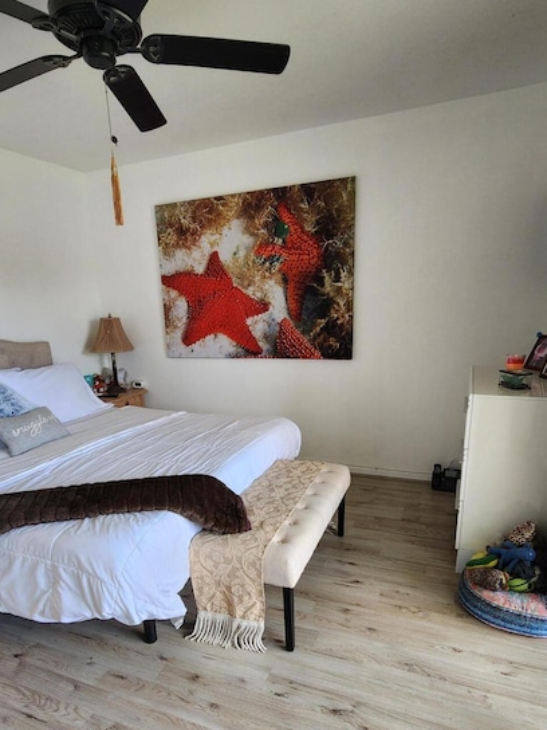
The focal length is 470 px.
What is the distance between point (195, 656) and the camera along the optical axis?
1713mm

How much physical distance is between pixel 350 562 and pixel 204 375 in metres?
2.16

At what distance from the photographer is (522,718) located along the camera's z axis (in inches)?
57.9

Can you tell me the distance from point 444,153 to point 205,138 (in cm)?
161

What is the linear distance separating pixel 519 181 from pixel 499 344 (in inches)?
38.0

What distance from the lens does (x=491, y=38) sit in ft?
8.23

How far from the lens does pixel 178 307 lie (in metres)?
4.05

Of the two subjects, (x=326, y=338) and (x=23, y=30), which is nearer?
(x=23, y=30)

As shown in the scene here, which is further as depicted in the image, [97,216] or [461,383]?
[97,216]

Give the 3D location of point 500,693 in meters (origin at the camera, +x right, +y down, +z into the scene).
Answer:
(0.80, 1.16, 1.57)

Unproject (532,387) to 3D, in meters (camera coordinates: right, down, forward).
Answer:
(1.20, 0.13, 2.31)

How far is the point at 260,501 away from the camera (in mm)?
2106

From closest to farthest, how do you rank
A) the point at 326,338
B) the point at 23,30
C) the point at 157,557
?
the point at 157,557
the point at 23,30
the point at 326,338

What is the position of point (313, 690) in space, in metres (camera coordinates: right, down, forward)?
(0.14, 1.18, 1.56)

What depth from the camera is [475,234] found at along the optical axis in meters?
3.27

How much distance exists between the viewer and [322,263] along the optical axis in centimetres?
356

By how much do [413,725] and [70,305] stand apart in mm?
3838

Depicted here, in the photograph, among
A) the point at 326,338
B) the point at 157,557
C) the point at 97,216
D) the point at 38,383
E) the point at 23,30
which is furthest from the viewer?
the point at 97,216

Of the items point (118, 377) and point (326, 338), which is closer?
point (326, 338)

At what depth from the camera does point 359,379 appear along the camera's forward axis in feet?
11.7

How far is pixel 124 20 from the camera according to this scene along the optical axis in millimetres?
1619

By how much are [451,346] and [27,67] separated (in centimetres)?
279

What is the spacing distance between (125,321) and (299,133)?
2.08 meters
